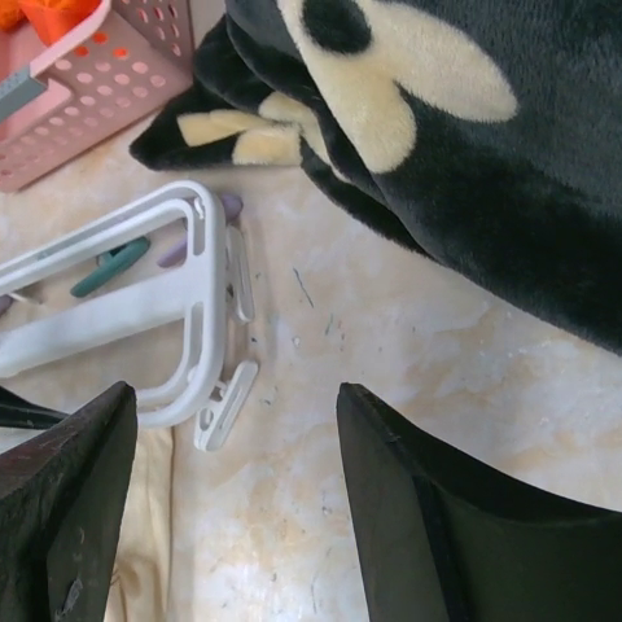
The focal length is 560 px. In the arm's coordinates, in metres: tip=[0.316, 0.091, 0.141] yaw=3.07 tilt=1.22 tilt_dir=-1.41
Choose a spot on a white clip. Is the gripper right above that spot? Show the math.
White clip: at (219, 426)
Going straight down, the gripper lands at: (397, 427)
Offset right in the image ≈ -0.091 m
Offset up in the image ≈ 0.003 m
Image right, in the arm's axes = (cos(yaw), sin(yaw)) = (cos(3.07), sin(3.07)) = (-0.997, 0.072)
Image up, in the arm's axes = (-sin(yaw), cos(yaw)) = (-0.072, -0.997)
Move = offset right * image right + offset up * image up = -0.091 * (-0.997, 0.072) + 0.003 * (-0.072, -0.997) = (0.091, -0.010) m
Target = tip + move = (0.316, 0.091) + (0.091, -0.010) = (0.407, 0.081) m
Distance to move = sqrt(0.091^2 + (-0.010)^2) = 0.092 m
Lined up (within 0.02 m)? 0.092 >= 0.02, so no
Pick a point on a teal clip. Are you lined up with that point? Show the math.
Teal clip: at (119, 258)
Going straight down, the gripper lands at: (397, 427)
Offset right in the image ≈ -0.162 m
Offset up in the image ≈ 0.109 m
Image right, in the arm's axes = (cos(yaw), sin(yaw)) = (cos(3.07), sin(3.07)) = (-0.997, 0.072)
Image up, in the arm's axes = (-sin(yaw), cos(yaw)) = (-0.072, -0.997)
Move = offset right * image right + offset up * image up = -0.162 * (-0.997, 0.072) + 0.109 * (-0.072, -0.997) = (0.154, -0.120) m
Target = tip + move = (0.316, 0.091) + (0.154, -0.120) = (0.470, -0.029) m
Distance to move = sqrt(0.154^2 + (-0.120)^2) = 0.195 m
Lined up (within 0.02 m)? 0.195 >= 0.02, so no
